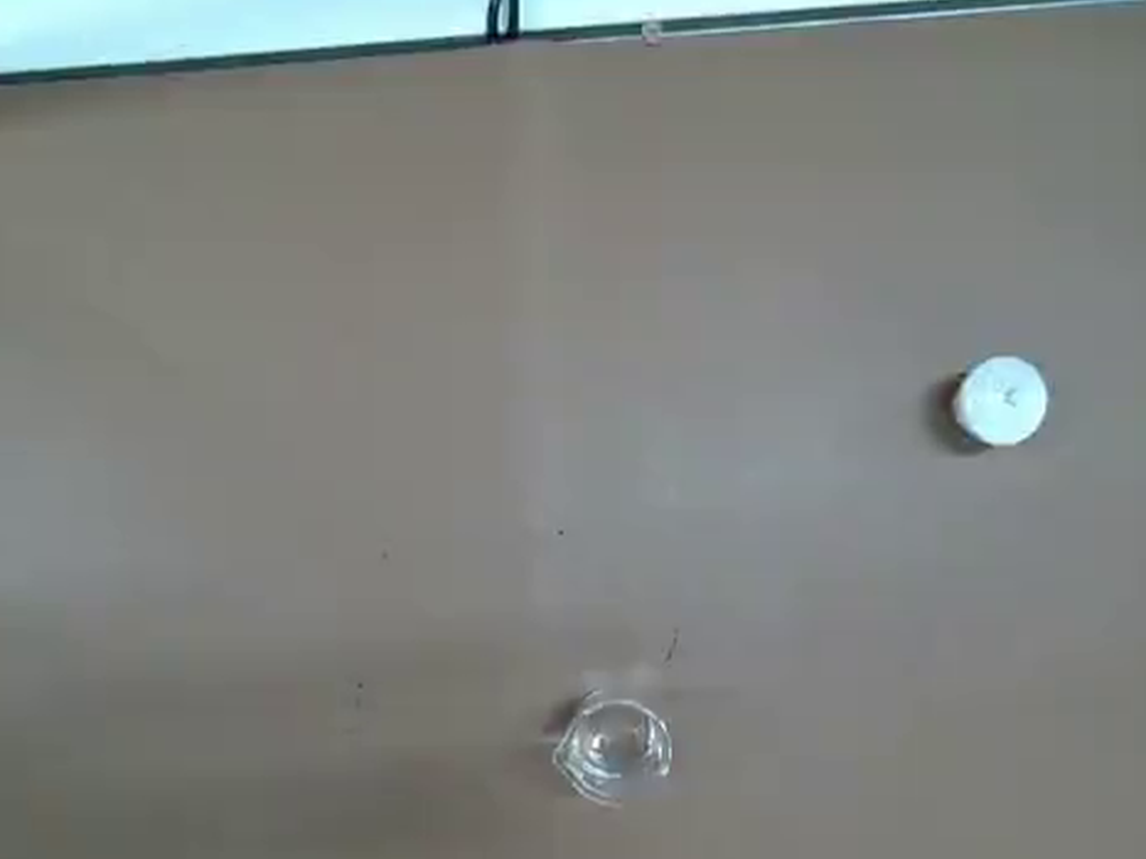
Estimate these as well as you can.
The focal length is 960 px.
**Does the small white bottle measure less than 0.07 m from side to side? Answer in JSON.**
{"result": true}

